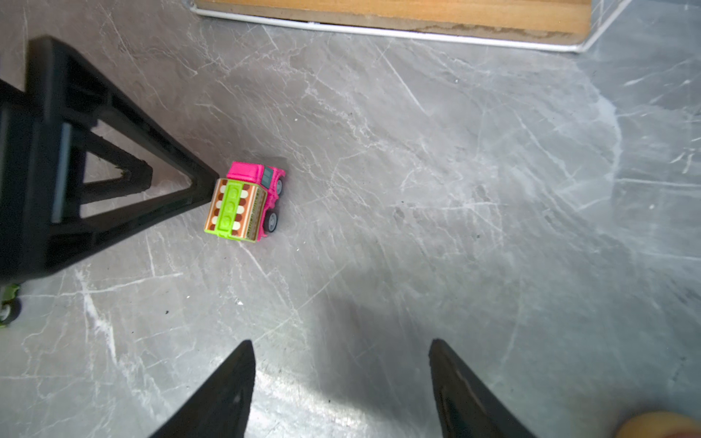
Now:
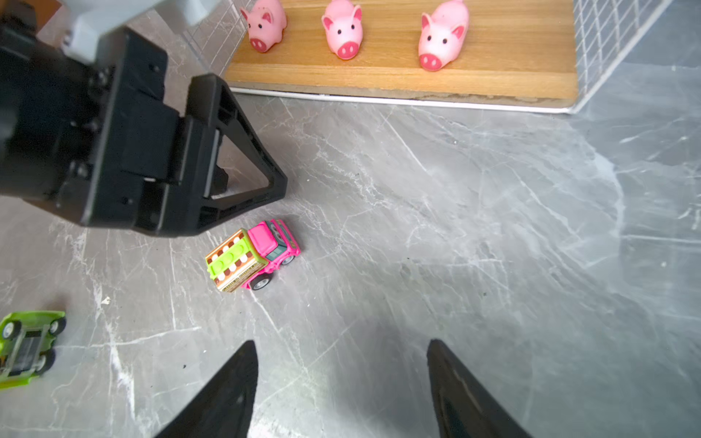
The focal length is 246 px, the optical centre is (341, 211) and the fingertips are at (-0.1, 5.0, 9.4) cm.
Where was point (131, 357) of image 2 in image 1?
[108, 304]
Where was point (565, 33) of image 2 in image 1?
out of view
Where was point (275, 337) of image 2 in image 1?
[262, 281]
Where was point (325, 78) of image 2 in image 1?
[315, 1]
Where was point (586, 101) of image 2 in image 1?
[595, 39]
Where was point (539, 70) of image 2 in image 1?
[551, 1]
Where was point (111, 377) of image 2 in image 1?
[87, 324]
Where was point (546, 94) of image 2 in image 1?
[557, 28]
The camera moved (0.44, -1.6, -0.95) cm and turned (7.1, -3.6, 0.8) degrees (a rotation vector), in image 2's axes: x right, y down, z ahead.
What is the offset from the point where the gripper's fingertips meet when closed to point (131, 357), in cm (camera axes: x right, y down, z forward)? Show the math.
Match in image 1: (108, 304)
Lens distortion: small, but non-square pixels can throw off triangulation
Estimated depth: about 17.5 cm
Right of the camera: about -15.0 cm
Down from the camera: about 9.7 cm
Offset = (right, down, depth) - fingertips = (-15.0, 9.7, 17.5) - (-0.1, 5.0, 9.4) = (-14.9, 4.7, 8.1) cm
Would the fingertips close on that exact spot? no
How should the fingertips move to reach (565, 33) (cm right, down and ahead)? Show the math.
Match in image 1: out of view, so can't triangulate
Estimated depth: about 18.2 cm
Right of the camera: about 16.6 cm
Down from the camera: about -12.3 cm
Offset = (right, down, depth) - fingertips = (16.6, -12.3, 18.2) - (-0.1, 5.0, 9.4) = (16.7, -17.3, 8.8) cm
Would the fingertips close on that exact spot? no
